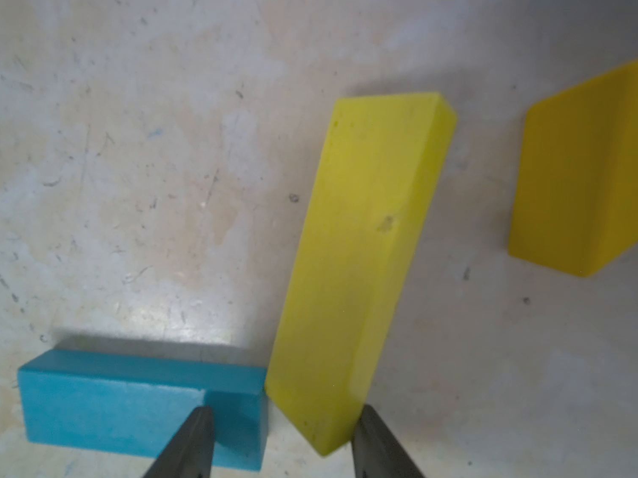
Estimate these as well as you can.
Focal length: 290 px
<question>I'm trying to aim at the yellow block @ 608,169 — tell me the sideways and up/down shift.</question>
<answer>Right: 2.6 in, up: 3.0 in</answer>
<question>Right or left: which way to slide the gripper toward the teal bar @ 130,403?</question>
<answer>Left</answer>
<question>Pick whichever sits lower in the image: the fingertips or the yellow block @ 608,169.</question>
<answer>The fingertips</answer>
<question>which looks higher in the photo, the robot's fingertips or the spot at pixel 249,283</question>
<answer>The spot at pixel 249,283</answer>
